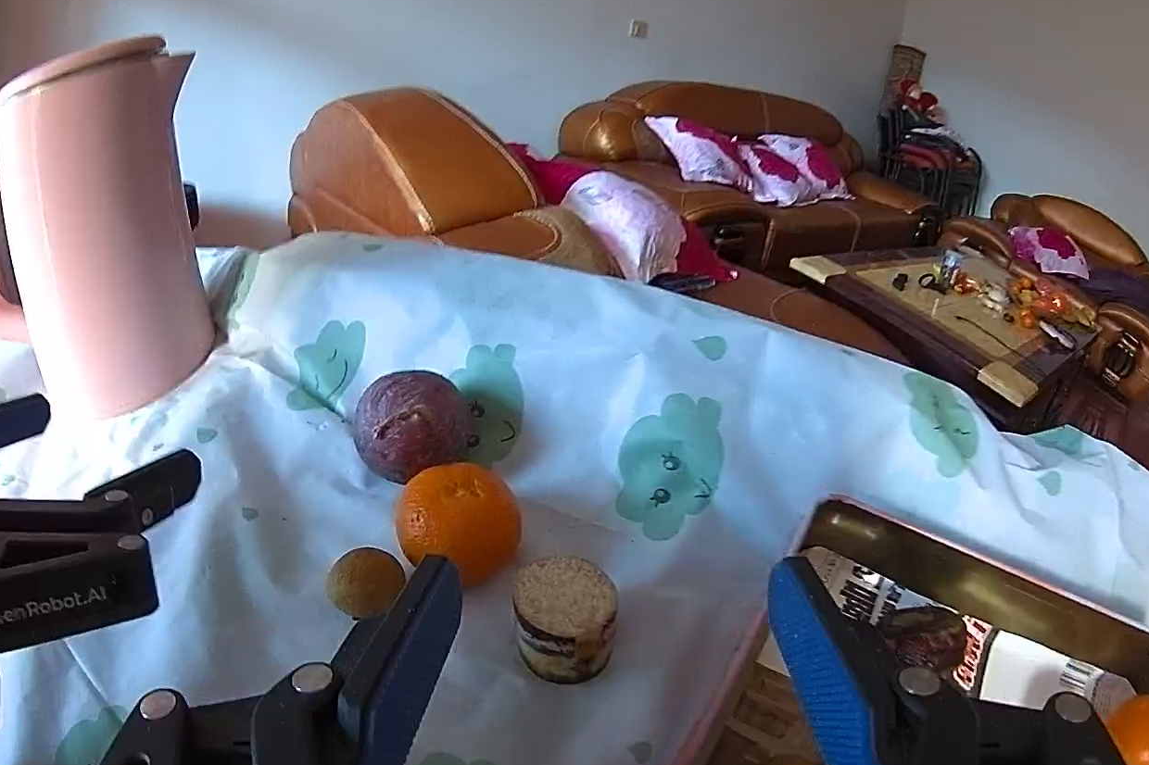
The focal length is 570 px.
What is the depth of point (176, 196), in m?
0.254
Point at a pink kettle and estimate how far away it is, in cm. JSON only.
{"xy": [149, 341], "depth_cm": 25.6}
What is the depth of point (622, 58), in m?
2.364
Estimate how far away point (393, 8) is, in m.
1.676
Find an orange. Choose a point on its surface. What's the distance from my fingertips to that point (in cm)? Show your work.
Where the fingertips would meet: at (615, 573), depth: about 12.9 cm
Orange: at (458, 512), depth: about 19.0 cm
Ahead = object depth - fingertip depth = 19.0 - 12.9 = 6.1 cm
Right of the fingertips: about -5.4 cm
Down from the fingertips: about -0.3 cm
Distance = sqrt(ahead^2 + right^2 + down^2) = sqrt(6.1^2 + (-5.4)^2 + (-0.3)^2) = 8.2 cm
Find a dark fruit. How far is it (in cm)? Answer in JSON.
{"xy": [411, 420], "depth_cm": 21.4}
